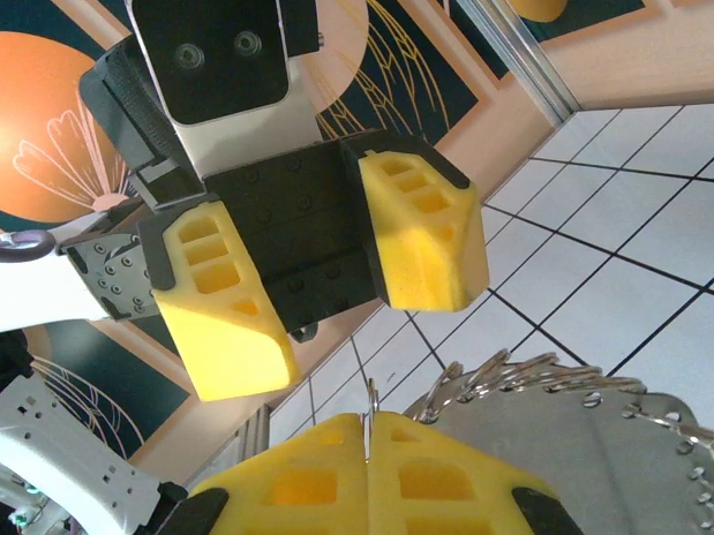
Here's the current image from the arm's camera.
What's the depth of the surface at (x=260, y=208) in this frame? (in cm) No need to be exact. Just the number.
17
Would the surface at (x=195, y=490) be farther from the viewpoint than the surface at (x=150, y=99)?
No.
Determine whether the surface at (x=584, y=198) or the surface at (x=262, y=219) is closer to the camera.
surface at (x=262, y=219)
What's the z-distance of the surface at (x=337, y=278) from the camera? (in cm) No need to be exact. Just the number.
18
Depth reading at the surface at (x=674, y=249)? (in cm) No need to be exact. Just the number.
39
